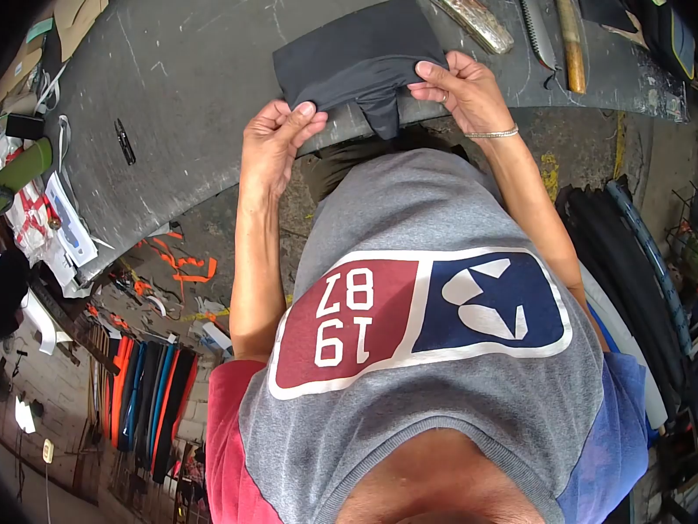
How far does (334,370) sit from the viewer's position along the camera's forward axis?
170 mm

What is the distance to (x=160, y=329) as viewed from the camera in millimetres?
2478

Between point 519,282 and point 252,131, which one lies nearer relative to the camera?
point 519,282

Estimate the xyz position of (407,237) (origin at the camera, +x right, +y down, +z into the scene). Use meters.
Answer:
(0.049, -0.020, 0.221)

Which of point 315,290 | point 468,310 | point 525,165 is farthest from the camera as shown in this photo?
point 525,165

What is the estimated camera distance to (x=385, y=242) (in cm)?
22.1

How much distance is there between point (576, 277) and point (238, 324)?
0.469m

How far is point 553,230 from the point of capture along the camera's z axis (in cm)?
26.1

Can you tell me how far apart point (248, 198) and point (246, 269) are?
0.092 m

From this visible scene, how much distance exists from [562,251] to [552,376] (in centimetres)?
20.6

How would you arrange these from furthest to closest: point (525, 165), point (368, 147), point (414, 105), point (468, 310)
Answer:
point (368, 147) > point (414, 105) > point (525, 165) > point (468, 310)

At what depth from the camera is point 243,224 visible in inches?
12.11

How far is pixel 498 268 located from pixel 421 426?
0.465 feet

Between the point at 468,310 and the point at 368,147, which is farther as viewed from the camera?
the point at 368,147

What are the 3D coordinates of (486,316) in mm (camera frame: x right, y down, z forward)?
(98, 38, 170)

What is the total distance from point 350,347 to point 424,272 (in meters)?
0.090

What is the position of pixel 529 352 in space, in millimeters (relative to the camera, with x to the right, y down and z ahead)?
(125, 62, 148)

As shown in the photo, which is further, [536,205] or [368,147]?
[368,147]

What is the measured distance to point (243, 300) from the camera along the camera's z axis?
1.099ft

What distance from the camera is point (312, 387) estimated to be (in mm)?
163

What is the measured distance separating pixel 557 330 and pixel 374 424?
5.77 inches

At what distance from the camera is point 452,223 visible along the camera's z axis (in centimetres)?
22.5

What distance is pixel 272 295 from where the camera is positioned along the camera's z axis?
1.151 ft
